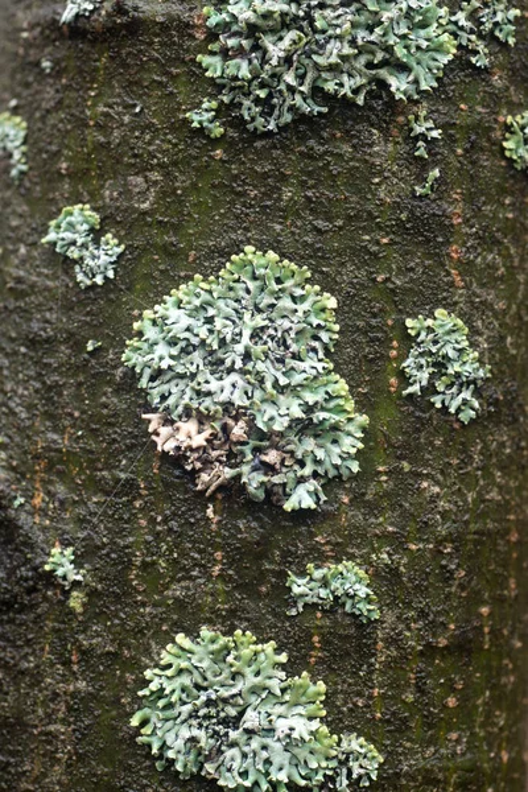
Question: Looking at the large lichen rosette @ (250, 382), how wide is it, in cm? Return JSON.
Answer: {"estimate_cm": 6.0}

Question: How far is the large lichen rosette @ (250, 382) from me, looking through this camera, in cm? Return JSON.
Answer: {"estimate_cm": 28.5}

